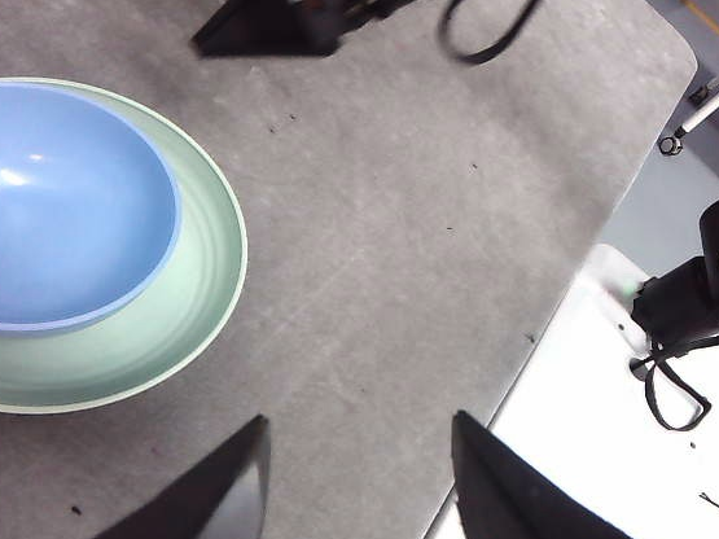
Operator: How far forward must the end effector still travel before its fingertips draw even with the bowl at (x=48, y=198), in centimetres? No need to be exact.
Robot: 21 centimetres.
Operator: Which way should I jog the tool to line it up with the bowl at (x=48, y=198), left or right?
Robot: Left.
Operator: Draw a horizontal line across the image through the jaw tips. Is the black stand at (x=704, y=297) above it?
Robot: Yes.
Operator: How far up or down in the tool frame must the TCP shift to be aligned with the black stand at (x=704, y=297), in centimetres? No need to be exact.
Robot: Down 9 centimetres.
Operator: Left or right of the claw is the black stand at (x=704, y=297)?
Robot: Right.
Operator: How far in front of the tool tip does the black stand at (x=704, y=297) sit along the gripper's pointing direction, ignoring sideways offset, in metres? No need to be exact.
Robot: 0.31 metres.
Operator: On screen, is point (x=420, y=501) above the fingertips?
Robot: No.
